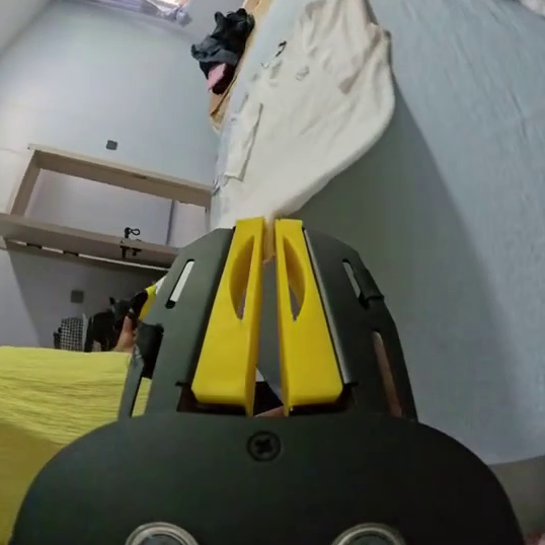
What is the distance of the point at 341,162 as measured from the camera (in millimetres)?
457

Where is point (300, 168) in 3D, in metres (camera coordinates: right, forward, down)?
(0.059, 0.566, -0.218)

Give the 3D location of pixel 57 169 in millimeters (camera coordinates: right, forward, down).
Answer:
(-2521, 2574, -1111)

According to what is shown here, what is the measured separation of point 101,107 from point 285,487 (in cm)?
392.2

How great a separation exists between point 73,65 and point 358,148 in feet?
13.733

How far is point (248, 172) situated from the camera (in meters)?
0.801

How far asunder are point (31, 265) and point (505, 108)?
3434 millimetres

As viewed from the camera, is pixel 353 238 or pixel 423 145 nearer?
pixel 423 145

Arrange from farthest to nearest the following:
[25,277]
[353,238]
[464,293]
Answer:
[25,277]
[353,238]
[464,293]

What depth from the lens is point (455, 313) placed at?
0.277 m

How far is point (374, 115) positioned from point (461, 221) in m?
0.233

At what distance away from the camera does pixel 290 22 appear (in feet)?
2.293

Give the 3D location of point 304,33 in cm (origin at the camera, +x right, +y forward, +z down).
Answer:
(9.2, 60.4, -65.6)

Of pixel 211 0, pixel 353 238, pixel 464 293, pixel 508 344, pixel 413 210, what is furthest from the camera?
pixel 211 0

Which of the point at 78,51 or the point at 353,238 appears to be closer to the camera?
the point at 353,238

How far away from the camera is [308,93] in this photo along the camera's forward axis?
56.4cm

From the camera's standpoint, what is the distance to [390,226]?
0.365 meters

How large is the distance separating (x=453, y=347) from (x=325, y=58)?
0.615 metres

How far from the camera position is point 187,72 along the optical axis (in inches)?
126.94

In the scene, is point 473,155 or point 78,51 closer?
point 473,155

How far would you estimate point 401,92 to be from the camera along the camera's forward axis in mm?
350

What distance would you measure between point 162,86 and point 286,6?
3145 mm

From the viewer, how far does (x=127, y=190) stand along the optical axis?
3271mm
